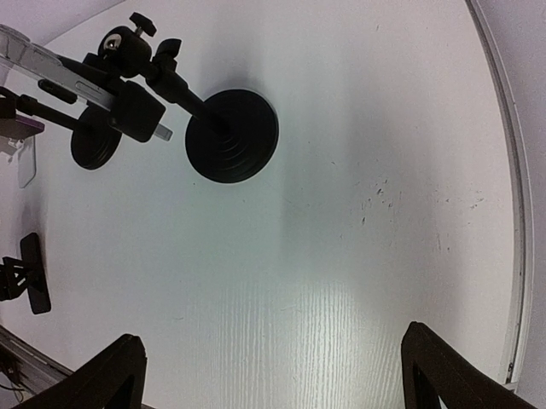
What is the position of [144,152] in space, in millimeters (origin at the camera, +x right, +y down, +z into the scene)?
(-165, -71, 367)

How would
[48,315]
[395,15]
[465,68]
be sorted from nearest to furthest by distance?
[465,68], [395,15], [48,315]

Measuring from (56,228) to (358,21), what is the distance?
55.2 centimetres

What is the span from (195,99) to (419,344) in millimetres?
238

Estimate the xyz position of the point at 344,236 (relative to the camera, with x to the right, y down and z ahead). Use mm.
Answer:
(77, 31, 286)

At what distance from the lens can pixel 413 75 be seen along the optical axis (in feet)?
0.93

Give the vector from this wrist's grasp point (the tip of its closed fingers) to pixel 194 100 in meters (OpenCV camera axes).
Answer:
(-0.062, -0.141, 0.141)

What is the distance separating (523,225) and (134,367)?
0.36 m

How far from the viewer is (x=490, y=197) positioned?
0.807 ft

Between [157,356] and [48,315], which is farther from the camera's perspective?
[48,315]

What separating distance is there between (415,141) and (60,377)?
66.0cm

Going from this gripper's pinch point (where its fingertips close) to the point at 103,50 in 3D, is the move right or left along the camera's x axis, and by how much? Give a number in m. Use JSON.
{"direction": "left", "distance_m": 0.100}

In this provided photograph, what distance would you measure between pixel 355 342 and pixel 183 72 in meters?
0.40

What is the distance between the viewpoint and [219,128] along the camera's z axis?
0.30 meters

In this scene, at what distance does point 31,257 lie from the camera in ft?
1.35

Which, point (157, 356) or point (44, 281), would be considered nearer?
point (157, 356)

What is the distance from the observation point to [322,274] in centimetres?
28.7

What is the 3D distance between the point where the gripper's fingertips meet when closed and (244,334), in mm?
228

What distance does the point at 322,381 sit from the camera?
0.27 metres

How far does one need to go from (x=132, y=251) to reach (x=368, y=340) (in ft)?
0.99

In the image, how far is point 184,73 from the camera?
366 millimetres

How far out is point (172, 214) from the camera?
34.3 centimetres

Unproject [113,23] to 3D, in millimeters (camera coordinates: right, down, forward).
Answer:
(-296, -352, 439)

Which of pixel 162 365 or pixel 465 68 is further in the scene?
pixel 162 365

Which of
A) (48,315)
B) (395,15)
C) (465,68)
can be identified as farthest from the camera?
(48,315)

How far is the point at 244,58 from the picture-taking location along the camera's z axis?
0.34 metres

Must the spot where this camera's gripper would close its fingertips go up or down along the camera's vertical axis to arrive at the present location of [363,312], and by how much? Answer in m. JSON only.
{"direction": "down", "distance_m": 0.056}
